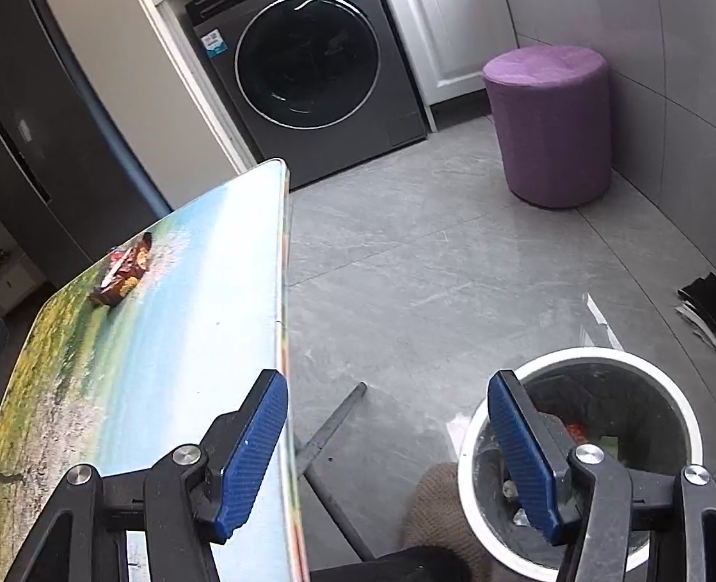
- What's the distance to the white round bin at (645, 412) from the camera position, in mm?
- About 337 millimeters from the camera.
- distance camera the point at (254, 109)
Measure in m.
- Estimated at 1.227 meters.
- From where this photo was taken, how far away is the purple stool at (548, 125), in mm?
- About 727 millimeters from the camera.
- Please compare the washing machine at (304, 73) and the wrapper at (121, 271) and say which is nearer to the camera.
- The nearer one is the wrapper.
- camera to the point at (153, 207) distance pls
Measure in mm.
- Somewhere near 1366 millimeters.
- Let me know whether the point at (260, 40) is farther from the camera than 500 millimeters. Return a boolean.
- True
